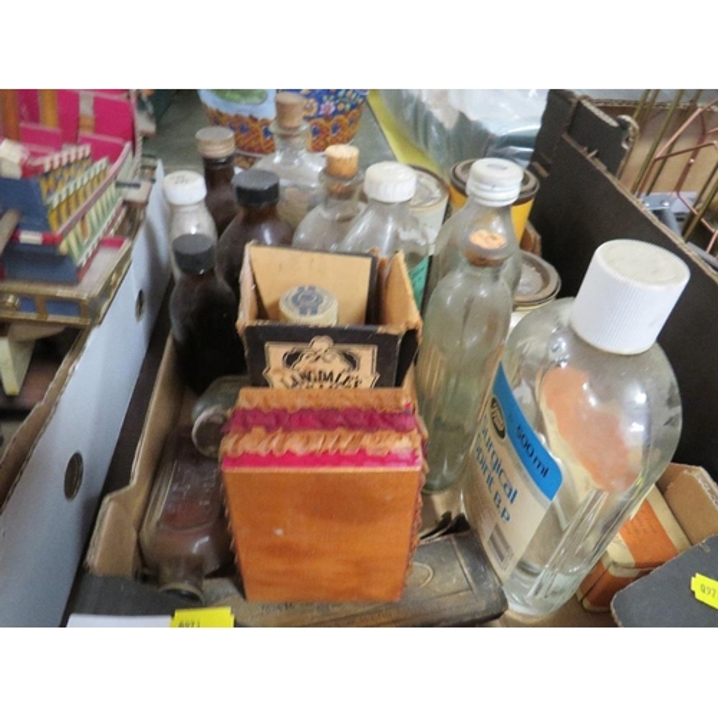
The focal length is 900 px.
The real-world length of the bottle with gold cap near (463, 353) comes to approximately 16.4 cm.
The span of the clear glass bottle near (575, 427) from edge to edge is 10.0 cm.
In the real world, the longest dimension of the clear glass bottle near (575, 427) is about 20.8 cm.
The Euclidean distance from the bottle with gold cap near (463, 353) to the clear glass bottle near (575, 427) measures 9.7 cm.
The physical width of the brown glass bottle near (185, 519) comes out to 4.9 cm.
